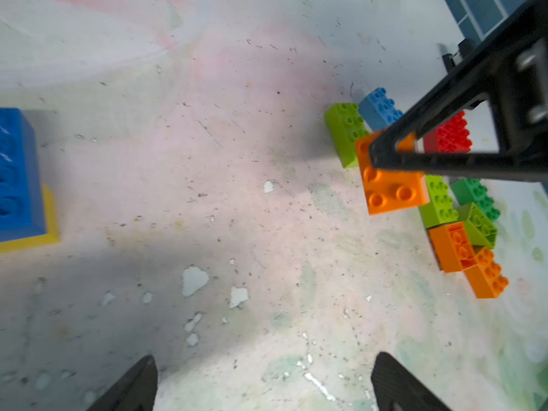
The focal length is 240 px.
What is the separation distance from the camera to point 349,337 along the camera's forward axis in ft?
0.677

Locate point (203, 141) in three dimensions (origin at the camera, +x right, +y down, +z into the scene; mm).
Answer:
(-61, -50, 210)

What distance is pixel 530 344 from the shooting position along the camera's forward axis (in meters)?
0.305

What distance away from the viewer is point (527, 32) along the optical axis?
0.091 m

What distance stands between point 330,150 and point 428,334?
0.660ft

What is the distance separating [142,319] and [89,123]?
139 millimetres

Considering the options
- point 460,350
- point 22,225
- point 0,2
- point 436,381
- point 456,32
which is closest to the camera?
point 22,225

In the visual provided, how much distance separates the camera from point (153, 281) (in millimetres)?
162

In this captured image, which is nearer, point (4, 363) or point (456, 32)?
point (4, 363)

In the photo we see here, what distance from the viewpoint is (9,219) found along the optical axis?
114mm

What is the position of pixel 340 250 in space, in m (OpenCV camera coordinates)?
(0.063, 0.041, 0.230)

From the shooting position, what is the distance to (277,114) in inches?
9.94

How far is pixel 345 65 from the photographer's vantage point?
1.063ft

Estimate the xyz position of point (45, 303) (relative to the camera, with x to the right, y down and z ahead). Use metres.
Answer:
(-0.136, 0.054, 0.136)

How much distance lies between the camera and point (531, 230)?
39.5cm

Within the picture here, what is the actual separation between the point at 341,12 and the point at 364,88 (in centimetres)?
12.0

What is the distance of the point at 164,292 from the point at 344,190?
190mm

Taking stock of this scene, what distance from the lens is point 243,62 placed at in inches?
10.10

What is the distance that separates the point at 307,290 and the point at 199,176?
127 mm

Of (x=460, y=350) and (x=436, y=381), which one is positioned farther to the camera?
(x=460, y=350)

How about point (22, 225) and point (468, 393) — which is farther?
point (468, 393)

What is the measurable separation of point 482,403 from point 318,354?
0.655ft

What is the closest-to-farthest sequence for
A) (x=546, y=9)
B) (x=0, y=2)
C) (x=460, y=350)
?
(x=546, y=9) → (x=0, y=2) → (x=460, y=350)
